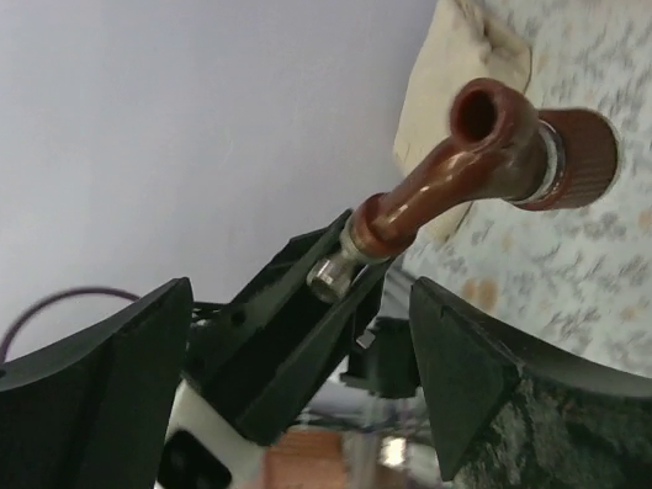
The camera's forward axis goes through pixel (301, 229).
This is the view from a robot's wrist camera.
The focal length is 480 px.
Input: Along the camera's axes (x right, y down, z forward), how many cm is the red-brown faucet from the gripper's fingertips in x, in y, and in z? Make each value positive if it lies on that axis's positive side of the fingertips.
Output: (8.0, -4.1, 0.4)
Input: How far and in which direction is the ribbed knob from the gripper's fingertips? Give it as x, y, z in cm using camera axes x right, y down, z forward.
Output: (9.6, -4.3, 0.9)
